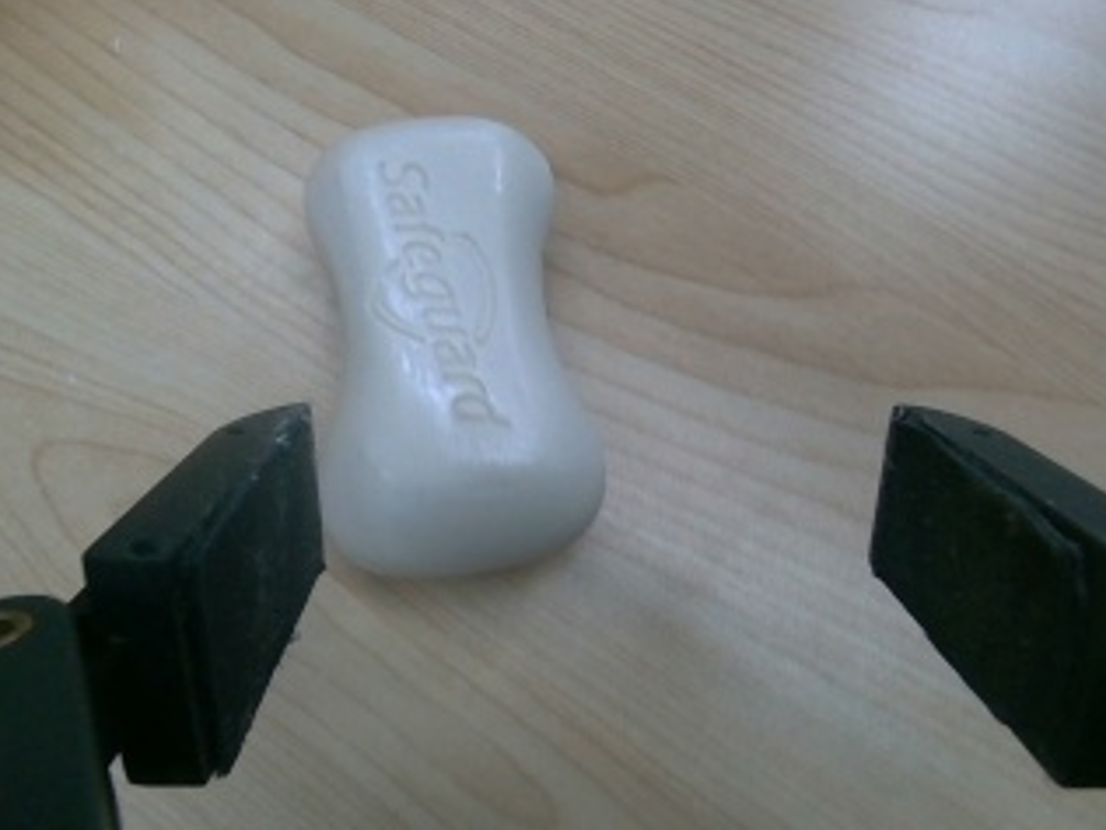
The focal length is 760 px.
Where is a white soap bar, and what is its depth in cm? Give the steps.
Location: (453, 341)
Edge pixels: (445, 122), (466, 573)
Span in the image = √((466 − 445)² + (573 − 122)²) = 451 px
Physical span ≈ 8.7 cm
Distance = focal length × physical span / span in the image = 760 × 8.7 / 451 = 14.7 cm
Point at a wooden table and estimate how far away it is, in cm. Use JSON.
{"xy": [918, 201], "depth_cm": 18.3}
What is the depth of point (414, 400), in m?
0.131
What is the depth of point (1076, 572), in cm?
6.6
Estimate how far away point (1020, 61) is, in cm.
19.8
